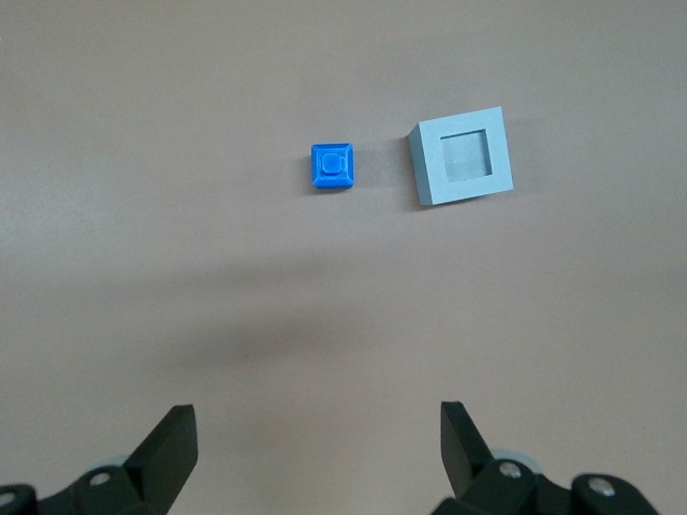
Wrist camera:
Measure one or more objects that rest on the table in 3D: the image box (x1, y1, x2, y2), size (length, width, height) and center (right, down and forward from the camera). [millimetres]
- small blue block: [408, 107, 513, 205]; [98, 89, 74]; [129, -112, 480] mm

